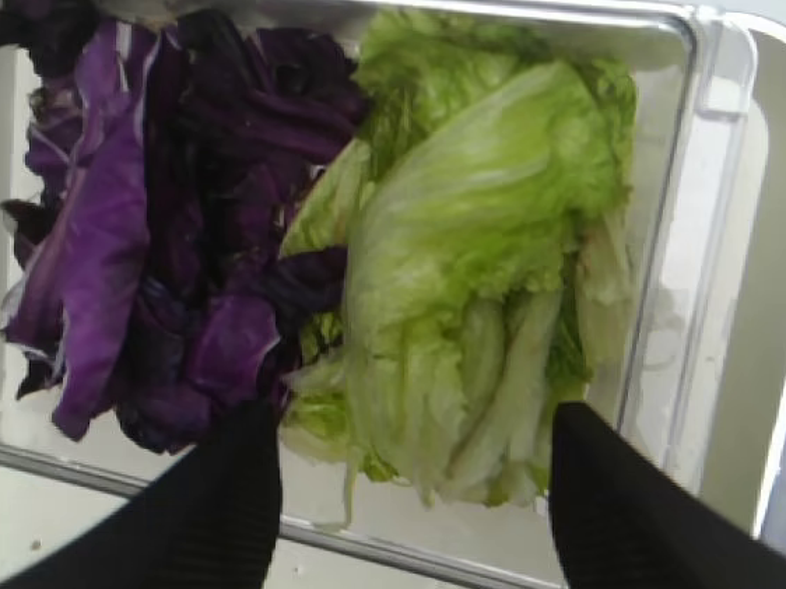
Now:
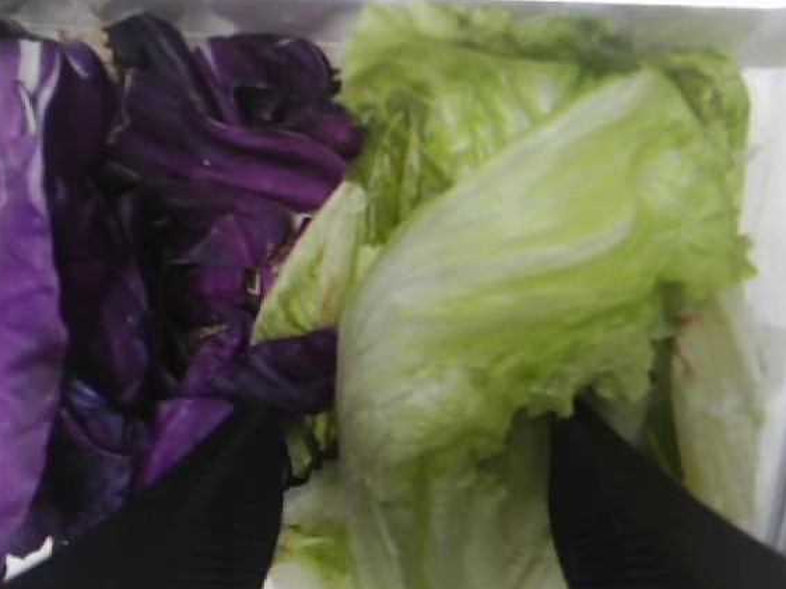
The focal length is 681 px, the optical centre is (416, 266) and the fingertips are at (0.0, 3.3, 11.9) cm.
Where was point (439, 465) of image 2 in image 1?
[416, 332]
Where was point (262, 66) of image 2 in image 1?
[296, 52]
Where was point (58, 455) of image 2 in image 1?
[132, 333]
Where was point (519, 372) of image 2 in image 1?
[473, 265]
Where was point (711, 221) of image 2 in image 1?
[600, 166]
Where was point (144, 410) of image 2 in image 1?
[199, 303]
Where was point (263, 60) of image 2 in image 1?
[297, 48]
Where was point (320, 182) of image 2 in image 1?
[333, 142]
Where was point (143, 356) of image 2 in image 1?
[196, 265]
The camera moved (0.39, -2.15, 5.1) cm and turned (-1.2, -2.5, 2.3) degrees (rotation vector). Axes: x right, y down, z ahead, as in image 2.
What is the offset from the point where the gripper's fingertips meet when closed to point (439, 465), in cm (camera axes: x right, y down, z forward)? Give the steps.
In image 1: (416, 332)
Lens distortion: small
Corrected for the turn = (416, 332) rotated by (1.2, 2.5, -2.3) degrees = (448, 317)
Disparity in y = 317 - 465 = -148 px
Pixels from centre = 317 - 266 = 51 px
Depth = (focal length × move down - pixels from centre × move ahead) / disparity = (681 × (-2.15) - 51 × 5.1) / (-148) = (-1464.15 - 260.1) / (-148) = -1724.25 / (-148) = 11.7 cm
Right of the camera = (x - centre x) × depth / focal length = (439 - 416) × 11.7 / 681 = 0.4 cm
Down from the camera = (y - centre y) × depth / focal length = (465 - 266) × 11.7 / 681 = 3.4 cm
Offset = (right, down, depth) - fingertips = (0.4, 3.4, 11.7) - (0.0, 3.3, 11.9) = (0.4, 0.1, -0.2) cm
Would the fingertips close on that exact spot? yes
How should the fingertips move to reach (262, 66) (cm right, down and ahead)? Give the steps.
In image 1: (296, 52)
Lens distortion: small
Corrected for the turn = (296, 52) rotated by (1.2, 2.5, -2.3) degrees = (317, 42)
Disparity in x = 317 - 262 = 55 px
Pixels from centre = 317 - 416 = -99 px
Depth = (focal length × move right - pixels from centre × move ahead) / disparity = (681 × 0.39 - (-99) × 5.1) / 55 = (265.59 - (-504.9)) / 55 = 770.49 / 55 = 14.0 cm
Right of the camera = (x - centre x) × depth / focal length = (262 - 416) × 14.0 / 681 = -3.2 cm
Down from the camera = (y - centre y) × depth / focal length = (66 - 266) × 14.0 / 681 = -4.1 cm
Offset = (right, down, depth) - fingertips = (-3.2, -4.1, 14.0) - (0.0, 3.3, 11.9) = (-3.2, -7.4, 2.1) cm
Would the fingertips close on that exact spot? no
